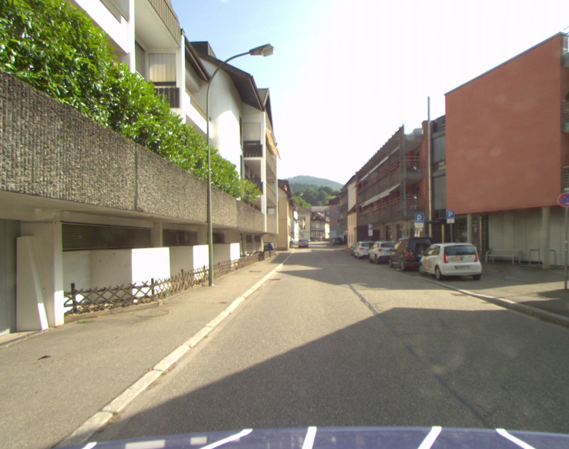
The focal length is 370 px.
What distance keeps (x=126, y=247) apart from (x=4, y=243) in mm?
3671

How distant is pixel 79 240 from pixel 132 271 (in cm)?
131

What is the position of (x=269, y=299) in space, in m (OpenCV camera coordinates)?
(-0.38, 2.20, 10.62)

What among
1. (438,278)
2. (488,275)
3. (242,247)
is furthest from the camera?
(242,247)

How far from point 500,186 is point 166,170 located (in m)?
17.0

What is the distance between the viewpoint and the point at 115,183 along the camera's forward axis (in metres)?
6.75

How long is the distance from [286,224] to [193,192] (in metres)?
41.5

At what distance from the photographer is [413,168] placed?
102 ft

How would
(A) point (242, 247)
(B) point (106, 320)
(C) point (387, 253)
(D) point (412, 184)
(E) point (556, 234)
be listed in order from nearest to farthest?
1. (B) point (106, 320)
2. (E) point (556, 234)
3. (C) point (387, 253)
4. (A) point (242, 247)
5. (D) point (412, 184)

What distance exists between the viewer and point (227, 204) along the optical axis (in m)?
15.2

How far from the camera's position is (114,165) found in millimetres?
6698

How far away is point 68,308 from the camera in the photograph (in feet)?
26.2

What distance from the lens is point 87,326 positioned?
7703 mm

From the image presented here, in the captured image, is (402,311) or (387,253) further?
(387,253)

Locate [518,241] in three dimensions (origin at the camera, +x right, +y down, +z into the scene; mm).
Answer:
(13559, 968, 20138)

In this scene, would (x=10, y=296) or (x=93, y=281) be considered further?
(x=93, y=281)

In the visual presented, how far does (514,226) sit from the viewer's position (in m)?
20.4

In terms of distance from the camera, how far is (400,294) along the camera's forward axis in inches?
431

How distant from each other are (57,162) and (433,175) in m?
26.4

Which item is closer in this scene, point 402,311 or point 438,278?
point 402,311

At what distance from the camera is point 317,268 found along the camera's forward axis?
21546mm

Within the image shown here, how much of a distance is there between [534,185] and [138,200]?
17.3 meters

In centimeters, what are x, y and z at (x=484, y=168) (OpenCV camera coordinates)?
(1106, -303, 1950)
